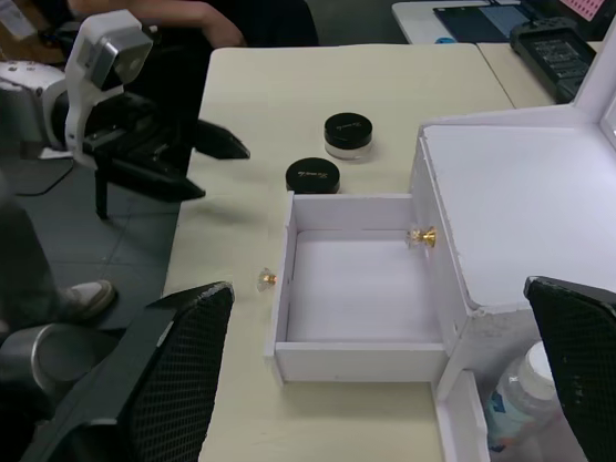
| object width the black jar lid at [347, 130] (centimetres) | 4.9 |
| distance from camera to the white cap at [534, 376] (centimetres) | 20.2 |
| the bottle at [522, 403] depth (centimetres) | 21.7 |
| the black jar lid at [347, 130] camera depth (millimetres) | 459 |
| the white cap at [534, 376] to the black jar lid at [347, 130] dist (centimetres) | 33.2 |
